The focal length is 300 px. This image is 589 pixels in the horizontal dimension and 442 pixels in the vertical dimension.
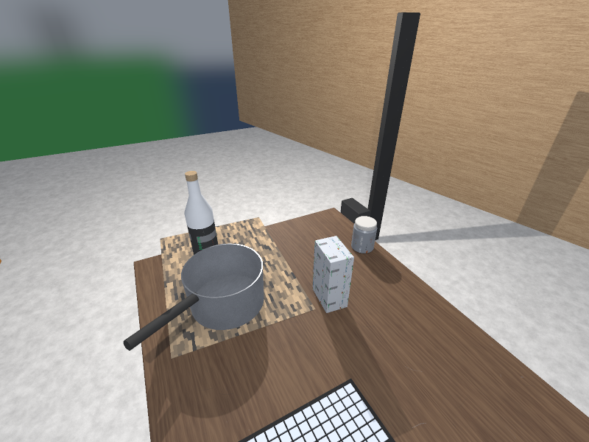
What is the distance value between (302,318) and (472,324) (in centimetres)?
42.2

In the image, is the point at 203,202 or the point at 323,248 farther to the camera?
the point at 203,202

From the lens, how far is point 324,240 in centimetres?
76.6

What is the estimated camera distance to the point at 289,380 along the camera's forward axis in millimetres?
640

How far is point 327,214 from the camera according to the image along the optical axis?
3.917 ft

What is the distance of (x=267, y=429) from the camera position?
549 millimetres

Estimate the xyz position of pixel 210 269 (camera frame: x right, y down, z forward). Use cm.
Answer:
(-23.9, 13.7, 86.3)

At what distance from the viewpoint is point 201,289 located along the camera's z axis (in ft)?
2.79

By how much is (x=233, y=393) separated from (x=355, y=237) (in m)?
0.56

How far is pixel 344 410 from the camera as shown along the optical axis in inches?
22.71

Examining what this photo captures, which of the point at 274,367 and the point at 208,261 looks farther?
the point at 208,261

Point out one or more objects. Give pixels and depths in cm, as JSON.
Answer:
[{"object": "box", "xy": [332, 273], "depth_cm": 71.6}, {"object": "jar", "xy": [364, 234], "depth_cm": 94.7}, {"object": "bottle", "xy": [199, 216], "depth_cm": 82.4}, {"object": "pot", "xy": [216, 280], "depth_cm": 88.2}]

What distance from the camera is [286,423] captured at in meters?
0.56

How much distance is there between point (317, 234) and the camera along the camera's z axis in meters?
1.08

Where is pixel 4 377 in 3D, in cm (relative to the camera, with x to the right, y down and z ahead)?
(-149.1, 80.5, 156.8)

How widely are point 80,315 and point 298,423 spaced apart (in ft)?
6.27

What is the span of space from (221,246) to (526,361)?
1.80m

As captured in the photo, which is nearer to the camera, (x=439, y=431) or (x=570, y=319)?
(x=439, y=431)
